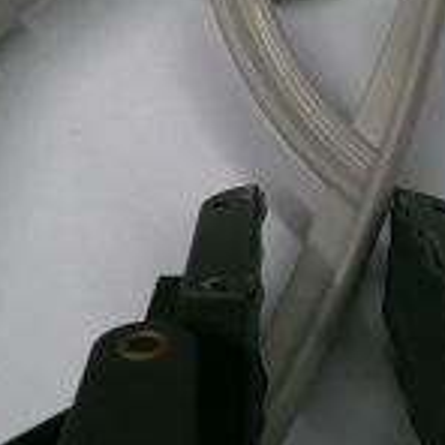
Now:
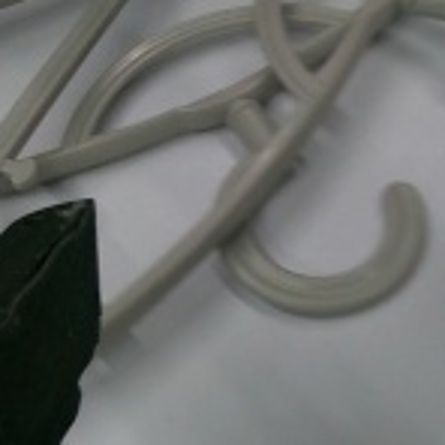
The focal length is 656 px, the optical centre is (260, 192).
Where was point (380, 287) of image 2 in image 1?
out of view
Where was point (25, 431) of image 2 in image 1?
on the gripper
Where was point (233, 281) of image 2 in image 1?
out of view
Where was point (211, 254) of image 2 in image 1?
out of view
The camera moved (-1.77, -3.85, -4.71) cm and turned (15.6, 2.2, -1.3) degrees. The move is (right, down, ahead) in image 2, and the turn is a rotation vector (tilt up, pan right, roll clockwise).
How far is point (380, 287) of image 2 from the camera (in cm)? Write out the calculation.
In image 1: out of view, so can't triangulate
Depth ≈ 18.9 cm
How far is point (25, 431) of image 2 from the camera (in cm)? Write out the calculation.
In image 1: it moves with the camera, so can't triangulate
Depth ≈ 7.3 cm
